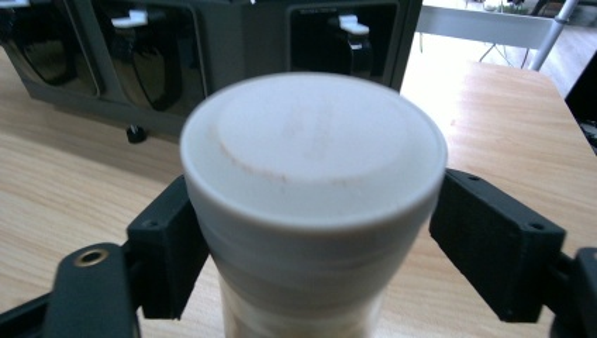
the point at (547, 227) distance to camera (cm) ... 6.1
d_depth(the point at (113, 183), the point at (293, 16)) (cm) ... 4.2
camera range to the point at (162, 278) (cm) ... 6.4
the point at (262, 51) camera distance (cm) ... 14.0
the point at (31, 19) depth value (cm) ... 16.2
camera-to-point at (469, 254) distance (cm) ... 7.7
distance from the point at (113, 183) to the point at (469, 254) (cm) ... 18.2
